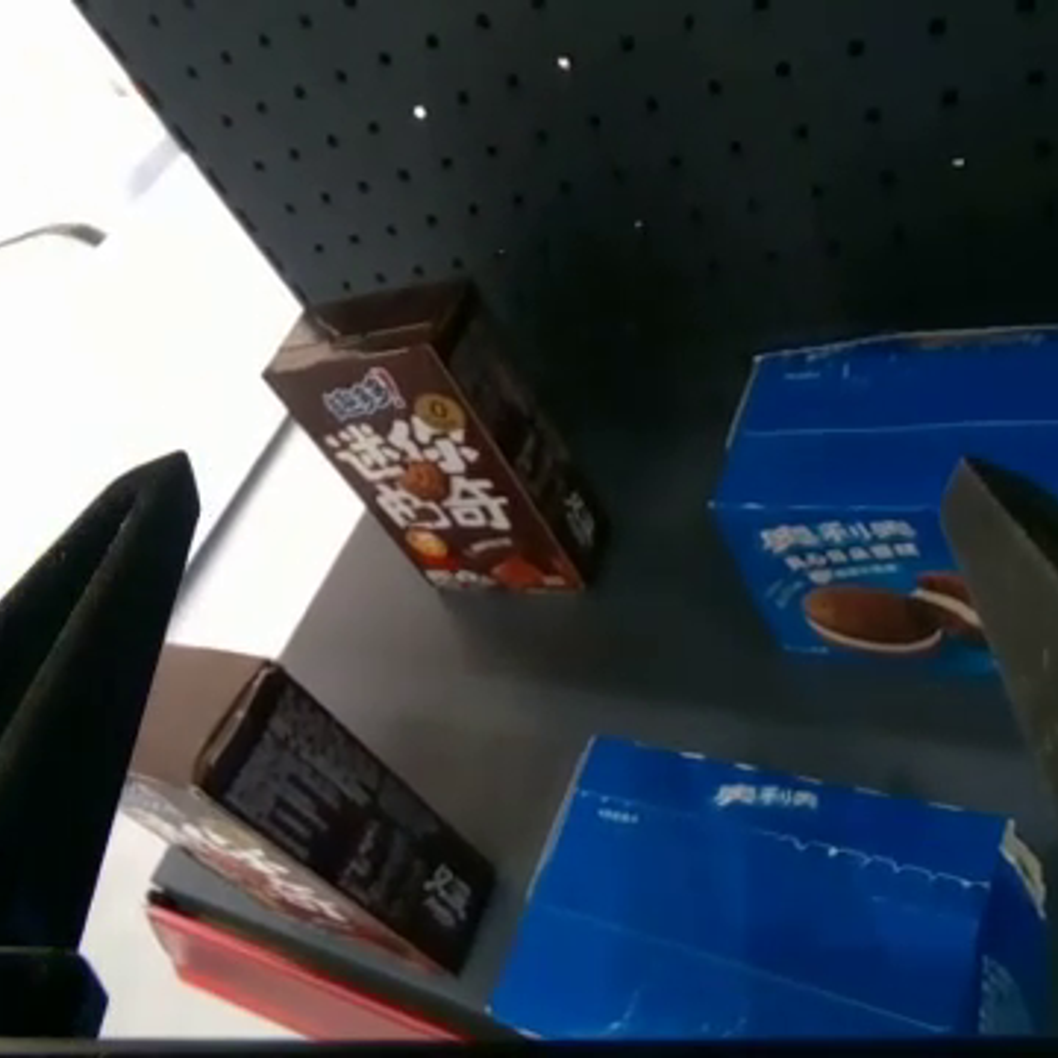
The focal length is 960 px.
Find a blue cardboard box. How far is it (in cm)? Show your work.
Location: (765, 906)
Opposite edges: (533, 889), (1041, 889)
Span in the image = 1041 - 533 = 508 px
Actual span ≈ 12.1 cm
Distance from the camera = focal length * actual span / span in the image = 960 * 12.1 / 508 = 22.9 cm
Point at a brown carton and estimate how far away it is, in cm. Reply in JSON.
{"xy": [392, 380], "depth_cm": 36.8}
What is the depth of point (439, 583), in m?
0.482
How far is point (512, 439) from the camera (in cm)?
38.8
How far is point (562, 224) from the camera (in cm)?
41.5
